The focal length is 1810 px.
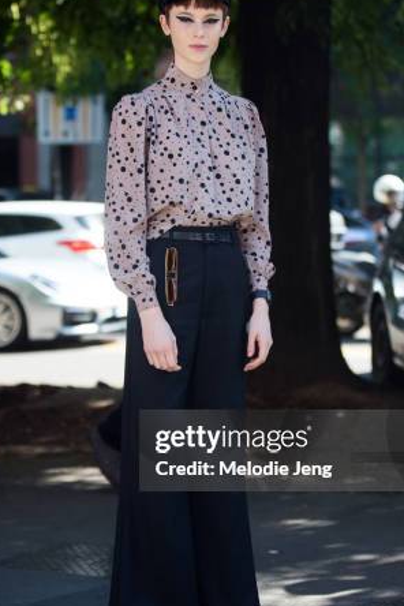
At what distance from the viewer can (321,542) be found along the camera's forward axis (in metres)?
7.63

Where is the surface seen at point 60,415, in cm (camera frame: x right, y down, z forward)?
(-88, 70, 1125)

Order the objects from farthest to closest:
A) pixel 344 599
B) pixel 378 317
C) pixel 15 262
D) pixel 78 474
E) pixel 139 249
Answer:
1. pixel 15 262
2. pixel 378 317
3. pixel 78 474
4. pixel 344 599
5. pixel 139 249

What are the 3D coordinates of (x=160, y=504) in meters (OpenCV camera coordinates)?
(-0.12, 0.60, 5.40)

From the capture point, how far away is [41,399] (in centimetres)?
1201

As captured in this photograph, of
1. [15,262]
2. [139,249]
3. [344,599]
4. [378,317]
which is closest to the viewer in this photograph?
[139,249]

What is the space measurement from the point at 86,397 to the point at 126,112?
6.75 m

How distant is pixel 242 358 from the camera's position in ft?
18.0

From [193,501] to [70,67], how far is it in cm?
1123

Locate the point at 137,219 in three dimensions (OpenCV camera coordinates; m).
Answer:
(-0.19, -0.24, 5.27)

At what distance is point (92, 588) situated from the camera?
6734 mm

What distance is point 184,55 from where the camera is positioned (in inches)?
213

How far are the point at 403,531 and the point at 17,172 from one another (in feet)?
157

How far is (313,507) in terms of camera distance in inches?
334

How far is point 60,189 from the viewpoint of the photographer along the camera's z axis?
34.9m

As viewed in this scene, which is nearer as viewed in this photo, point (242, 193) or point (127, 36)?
point (242, 193)

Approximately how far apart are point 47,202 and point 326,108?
9113 mm

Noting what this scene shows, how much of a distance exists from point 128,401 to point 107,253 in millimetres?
467

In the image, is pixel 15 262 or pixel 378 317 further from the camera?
pixel 15 262

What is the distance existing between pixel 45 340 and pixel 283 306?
25.4 ft

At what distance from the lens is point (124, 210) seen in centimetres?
528

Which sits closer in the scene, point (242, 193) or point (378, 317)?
point (242, 193)

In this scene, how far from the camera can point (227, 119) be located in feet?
17.9
